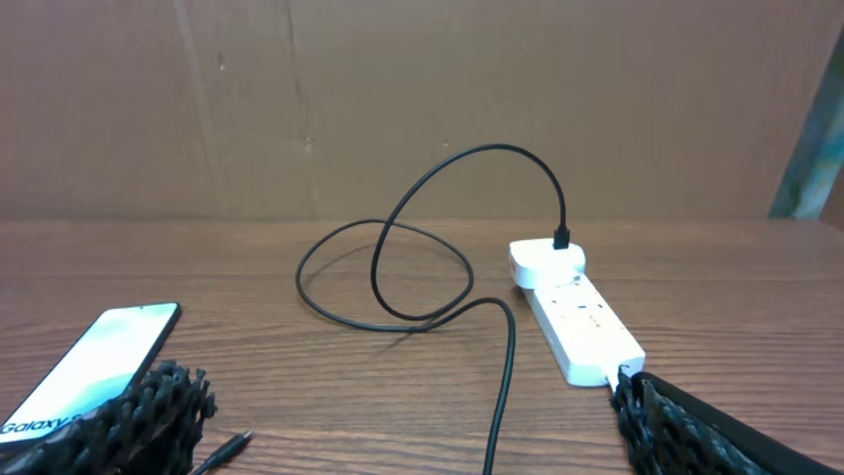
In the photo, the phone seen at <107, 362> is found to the left of the gripper.
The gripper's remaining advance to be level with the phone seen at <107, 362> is 207 mm.
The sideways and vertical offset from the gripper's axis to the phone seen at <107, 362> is 263 mm left and 174 mm down.
